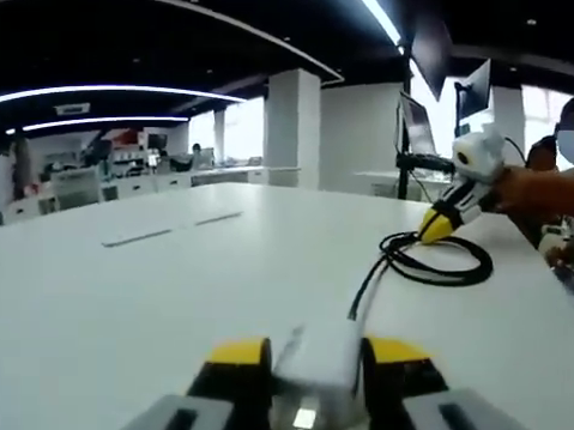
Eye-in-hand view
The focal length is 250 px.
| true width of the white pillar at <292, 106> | 1.0 meters |
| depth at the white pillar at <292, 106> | 4.3 meters |
